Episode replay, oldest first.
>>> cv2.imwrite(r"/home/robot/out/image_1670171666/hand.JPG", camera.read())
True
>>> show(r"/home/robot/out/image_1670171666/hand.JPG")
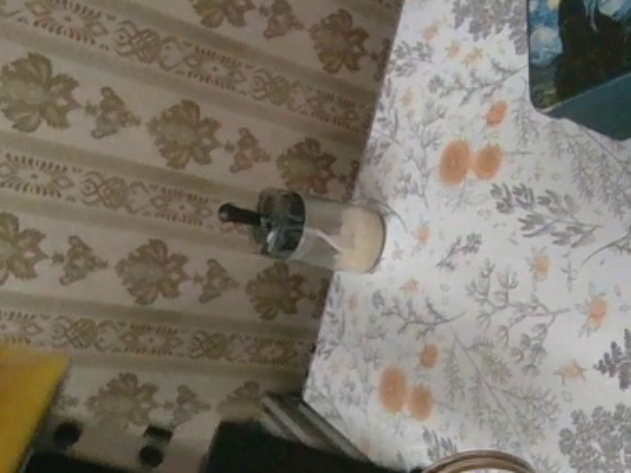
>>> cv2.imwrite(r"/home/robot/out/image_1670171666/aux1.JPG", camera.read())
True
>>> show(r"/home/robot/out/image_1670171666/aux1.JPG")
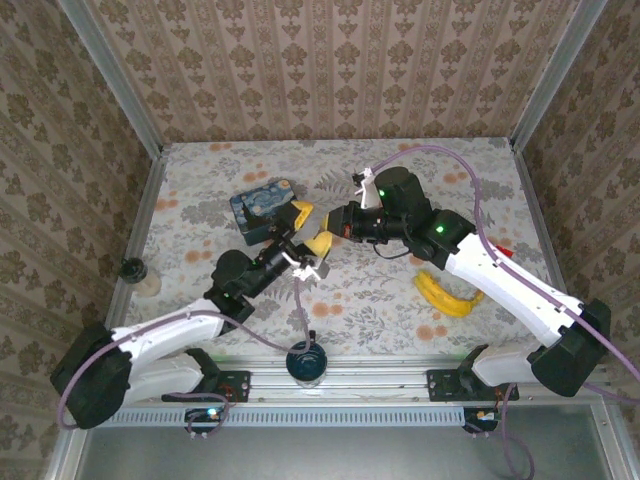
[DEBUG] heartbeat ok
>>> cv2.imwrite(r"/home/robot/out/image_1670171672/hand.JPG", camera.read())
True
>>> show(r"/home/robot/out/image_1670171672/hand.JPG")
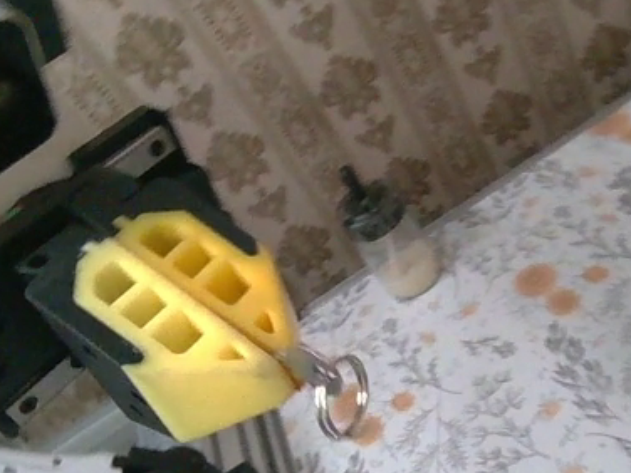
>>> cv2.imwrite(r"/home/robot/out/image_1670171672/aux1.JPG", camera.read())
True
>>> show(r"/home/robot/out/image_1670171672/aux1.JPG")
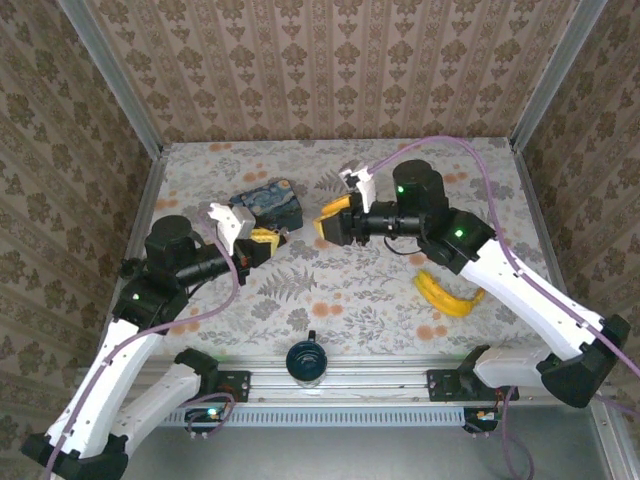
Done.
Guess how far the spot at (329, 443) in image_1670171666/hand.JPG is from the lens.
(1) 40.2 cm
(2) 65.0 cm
2
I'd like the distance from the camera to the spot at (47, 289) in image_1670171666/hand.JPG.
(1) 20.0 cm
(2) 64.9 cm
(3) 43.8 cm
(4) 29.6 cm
2
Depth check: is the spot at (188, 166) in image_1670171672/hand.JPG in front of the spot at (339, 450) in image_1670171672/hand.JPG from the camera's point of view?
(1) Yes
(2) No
1
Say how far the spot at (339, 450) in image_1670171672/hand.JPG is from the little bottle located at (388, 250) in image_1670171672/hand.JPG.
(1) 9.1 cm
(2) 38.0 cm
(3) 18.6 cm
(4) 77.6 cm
3
